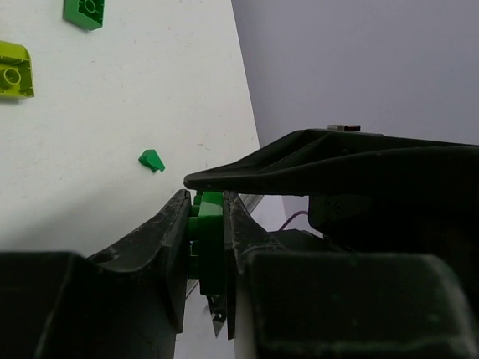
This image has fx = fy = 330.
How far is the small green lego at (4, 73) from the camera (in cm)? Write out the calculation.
True span ≈ 4.5 cm
Endpoints: (2, 41), (7, 98)
Span in pixels = √((7 − 2)² + (98 − 41)²) = 57 px
Depth = focal length × true span ÷ span in pixels = 330 × 4.5 ÷ 57 = 26.1 cm
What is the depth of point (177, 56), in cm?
49.1
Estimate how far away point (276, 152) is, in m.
0.184
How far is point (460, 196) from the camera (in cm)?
10.7
